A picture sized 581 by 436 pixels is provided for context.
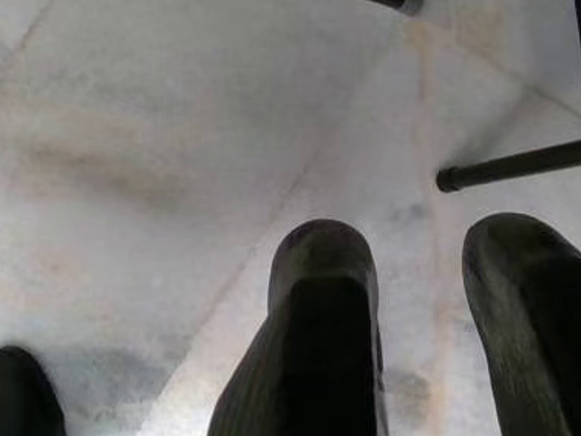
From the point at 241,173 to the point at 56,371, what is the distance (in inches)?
11.09

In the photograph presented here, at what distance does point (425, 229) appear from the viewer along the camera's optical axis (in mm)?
655

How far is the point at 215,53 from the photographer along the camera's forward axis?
0.662 m

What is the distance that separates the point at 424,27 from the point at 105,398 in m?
0.513

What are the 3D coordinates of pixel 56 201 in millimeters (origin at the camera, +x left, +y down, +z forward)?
(243, -16, 669)

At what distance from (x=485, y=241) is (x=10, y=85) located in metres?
0.679

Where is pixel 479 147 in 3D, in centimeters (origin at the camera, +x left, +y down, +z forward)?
(-20.1, -7.4, 65.2)

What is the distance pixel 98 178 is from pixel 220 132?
136mm

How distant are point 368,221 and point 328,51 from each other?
0.185m

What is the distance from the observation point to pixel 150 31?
0.666 meters

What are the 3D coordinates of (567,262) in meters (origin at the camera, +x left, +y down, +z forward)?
(-0.035, 0.006, 0.077)

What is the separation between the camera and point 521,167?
560mm

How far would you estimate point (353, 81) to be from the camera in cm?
65.8

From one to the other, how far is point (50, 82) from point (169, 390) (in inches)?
13.55

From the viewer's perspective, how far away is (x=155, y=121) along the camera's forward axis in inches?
26.17

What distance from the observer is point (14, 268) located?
0.672m

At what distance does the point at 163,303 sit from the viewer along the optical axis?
2.172 ft

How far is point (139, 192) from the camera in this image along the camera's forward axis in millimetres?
665
